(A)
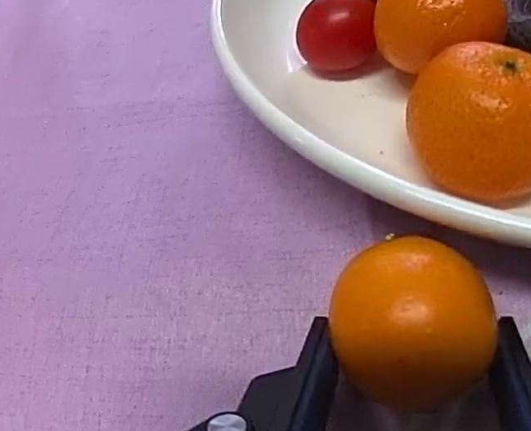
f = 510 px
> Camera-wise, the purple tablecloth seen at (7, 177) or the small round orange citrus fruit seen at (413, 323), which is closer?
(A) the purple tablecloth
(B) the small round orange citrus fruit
B
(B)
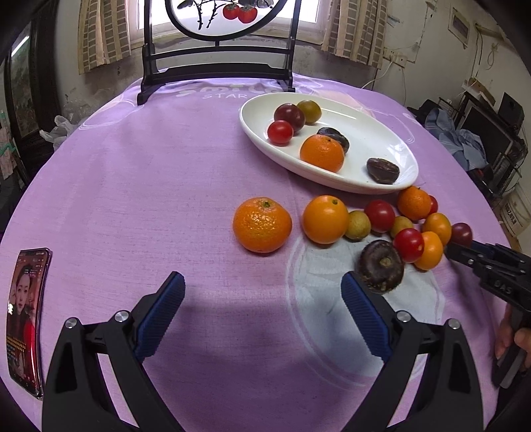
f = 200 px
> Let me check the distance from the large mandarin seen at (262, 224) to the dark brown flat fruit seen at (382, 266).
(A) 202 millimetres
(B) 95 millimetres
B
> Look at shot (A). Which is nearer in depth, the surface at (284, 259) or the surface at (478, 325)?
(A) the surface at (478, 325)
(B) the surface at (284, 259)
A
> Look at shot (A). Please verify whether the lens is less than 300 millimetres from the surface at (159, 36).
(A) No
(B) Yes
B
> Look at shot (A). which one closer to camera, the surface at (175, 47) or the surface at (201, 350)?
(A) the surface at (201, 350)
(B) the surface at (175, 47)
A
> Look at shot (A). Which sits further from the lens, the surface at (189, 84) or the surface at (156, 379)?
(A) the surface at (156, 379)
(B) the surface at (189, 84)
B
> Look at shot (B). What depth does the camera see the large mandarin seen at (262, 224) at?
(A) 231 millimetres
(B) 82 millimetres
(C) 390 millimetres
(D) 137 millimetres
D
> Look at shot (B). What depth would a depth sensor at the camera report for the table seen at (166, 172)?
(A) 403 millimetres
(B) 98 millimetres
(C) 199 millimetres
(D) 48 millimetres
C
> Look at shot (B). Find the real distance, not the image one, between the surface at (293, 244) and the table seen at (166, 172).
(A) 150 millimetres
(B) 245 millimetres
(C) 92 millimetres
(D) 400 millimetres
A
